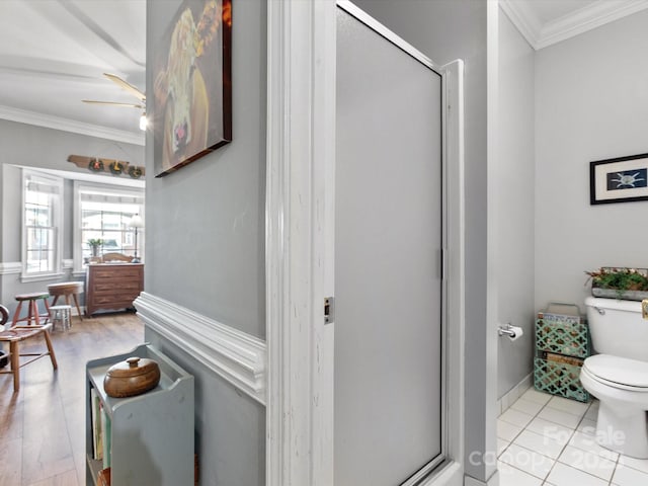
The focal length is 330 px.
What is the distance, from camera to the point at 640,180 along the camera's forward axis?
2.25 m

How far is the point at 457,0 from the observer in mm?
1387

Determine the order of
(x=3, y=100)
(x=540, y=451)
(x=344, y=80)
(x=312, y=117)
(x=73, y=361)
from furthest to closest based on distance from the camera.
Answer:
(x=3, y=100) → (x=73, y=361) → (x=540, y=451) → (x=344, y=80) → (x=312, y=117)

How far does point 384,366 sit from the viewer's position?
1.11 meters

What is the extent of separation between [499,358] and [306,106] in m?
2.16

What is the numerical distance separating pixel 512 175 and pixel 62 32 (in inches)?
144

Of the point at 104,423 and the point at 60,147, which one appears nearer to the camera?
the point at 104,423

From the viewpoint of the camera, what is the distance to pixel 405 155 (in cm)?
122

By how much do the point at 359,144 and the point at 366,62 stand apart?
268 millimetres

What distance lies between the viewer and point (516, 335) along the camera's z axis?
4.86 ft

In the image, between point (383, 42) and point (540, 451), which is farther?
point (540, 451)

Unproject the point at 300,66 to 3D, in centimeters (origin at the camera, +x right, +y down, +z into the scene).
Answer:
(-5, -39, 73)

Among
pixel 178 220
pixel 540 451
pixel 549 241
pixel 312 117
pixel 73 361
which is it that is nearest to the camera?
pixel 312 117

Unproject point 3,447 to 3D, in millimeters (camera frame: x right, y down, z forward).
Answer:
(-1819, 1158, 1871)

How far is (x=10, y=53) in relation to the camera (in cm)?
290

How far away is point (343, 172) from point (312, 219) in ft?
0.95

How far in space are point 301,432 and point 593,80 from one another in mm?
3112

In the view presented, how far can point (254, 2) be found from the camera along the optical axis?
845mm

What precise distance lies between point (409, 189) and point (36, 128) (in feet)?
17.5

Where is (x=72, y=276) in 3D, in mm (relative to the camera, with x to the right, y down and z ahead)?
(-4082, 550, 5348)

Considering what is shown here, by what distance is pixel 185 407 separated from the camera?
104cm

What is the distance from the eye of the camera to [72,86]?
3.55m

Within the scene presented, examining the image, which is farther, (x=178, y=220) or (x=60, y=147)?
(x=60, y=147)
